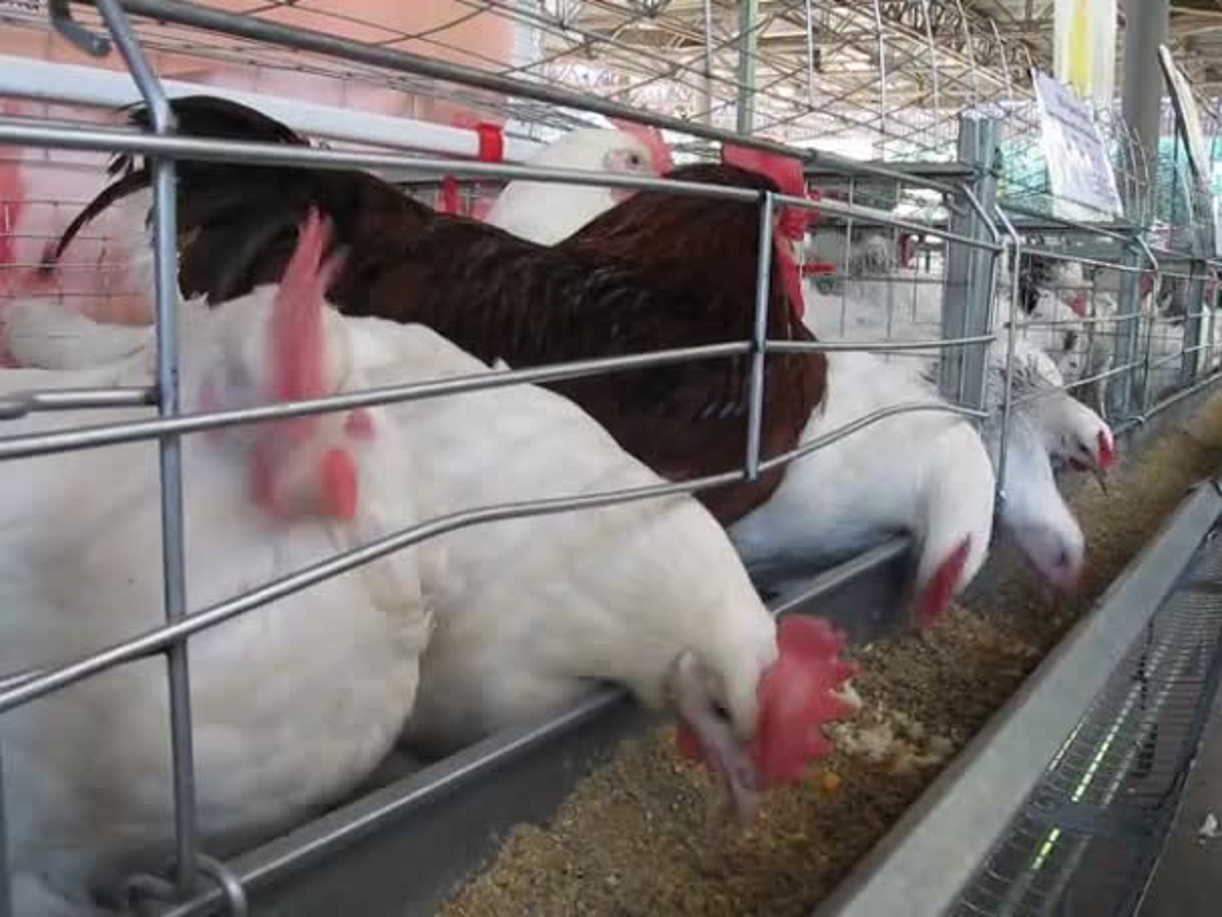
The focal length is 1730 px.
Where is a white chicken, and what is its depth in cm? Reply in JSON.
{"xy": [1032, 435], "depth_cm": 132.3}
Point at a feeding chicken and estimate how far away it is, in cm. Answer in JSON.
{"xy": [531, 290], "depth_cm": 101.6}
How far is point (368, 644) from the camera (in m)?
0.751
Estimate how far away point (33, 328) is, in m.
1.117
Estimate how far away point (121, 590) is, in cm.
71.1
